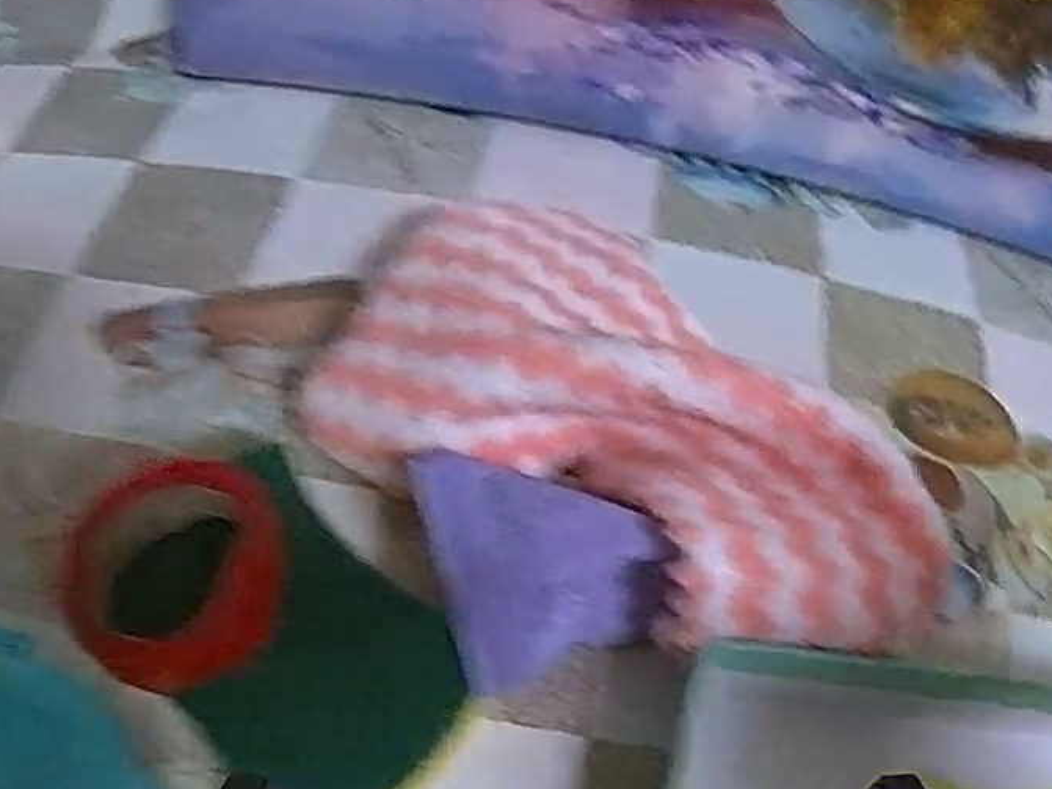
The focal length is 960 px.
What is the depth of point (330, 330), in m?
0.302
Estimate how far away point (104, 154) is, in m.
0.328
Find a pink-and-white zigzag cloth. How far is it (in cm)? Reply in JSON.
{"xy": [620, 403], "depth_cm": 24.9}
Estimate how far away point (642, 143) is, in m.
0.364
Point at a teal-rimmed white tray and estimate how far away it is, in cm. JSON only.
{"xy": [1027, 694], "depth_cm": 24.9}
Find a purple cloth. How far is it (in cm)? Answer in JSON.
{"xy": [541, 568], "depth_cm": 23.0}
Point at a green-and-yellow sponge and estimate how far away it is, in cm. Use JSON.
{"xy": [322, 701], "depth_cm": 21.7}
